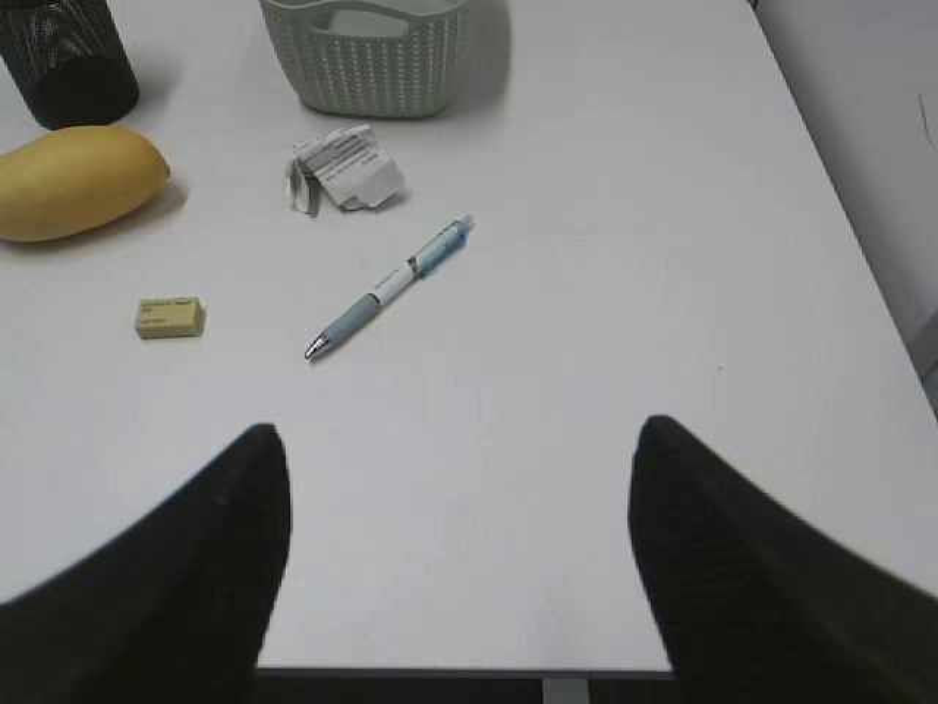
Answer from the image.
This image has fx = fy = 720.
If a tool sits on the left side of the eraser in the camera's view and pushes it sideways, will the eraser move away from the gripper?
no
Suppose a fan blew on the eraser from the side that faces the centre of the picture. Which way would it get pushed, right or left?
left
